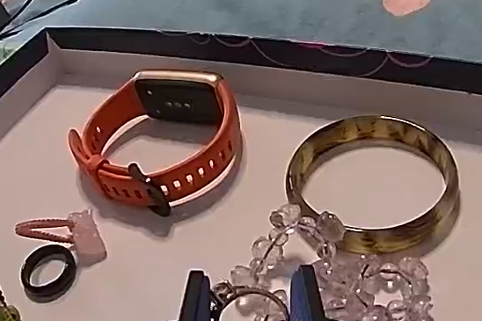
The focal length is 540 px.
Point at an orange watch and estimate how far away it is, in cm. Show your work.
Position in the image: (167, 96)
Edge pixels: (100, 190), (226, 84)
Size in the image = sqrt((226 - 100)**2 + (190 - 84)**2) = 165 px
True size ~ 6.5 cm
Depth = focal length * true size / size in the image = 540 * 6.5 / 165 = 21.3 cm
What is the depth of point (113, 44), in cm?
26.9
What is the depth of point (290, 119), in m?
0.228
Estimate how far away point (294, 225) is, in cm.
17.8
